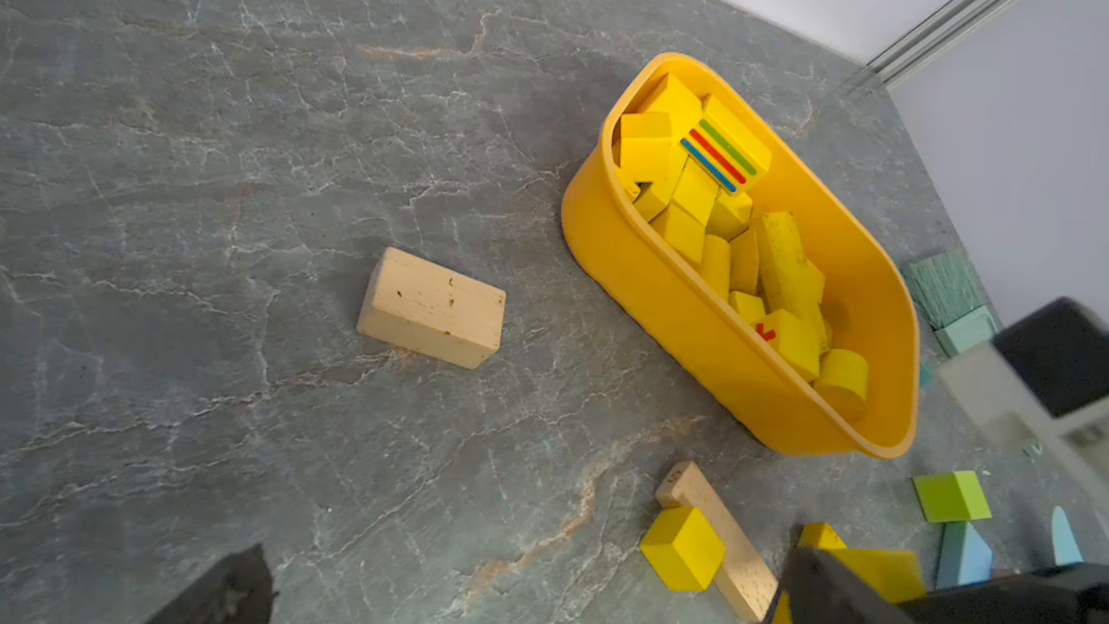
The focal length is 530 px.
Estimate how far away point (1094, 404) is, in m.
0.16
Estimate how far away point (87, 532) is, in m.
0.17
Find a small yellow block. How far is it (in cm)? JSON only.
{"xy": [840, 382], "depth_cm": 32.3}
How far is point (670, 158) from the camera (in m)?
0.35
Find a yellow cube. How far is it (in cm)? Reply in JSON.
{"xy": [682, 547], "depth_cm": 24.9}
